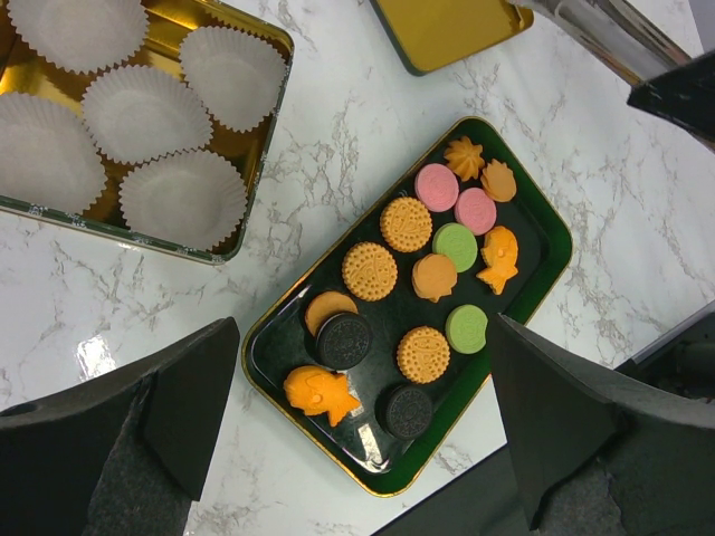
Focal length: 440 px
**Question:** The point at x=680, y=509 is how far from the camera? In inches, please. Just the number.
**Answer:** 2.4

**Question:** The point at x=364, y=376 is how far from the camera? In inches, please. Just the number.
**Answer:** 14.3

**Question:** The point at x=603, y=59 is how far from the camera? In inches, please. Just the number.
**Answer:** 11.9

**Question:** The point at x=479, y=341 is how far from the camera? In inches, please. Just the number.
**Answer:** 15.9

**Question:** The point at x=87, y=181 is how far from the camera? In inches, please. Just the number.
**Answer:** 10.7

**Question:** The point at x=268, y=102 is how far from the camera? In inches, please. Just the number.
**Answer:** 12.5

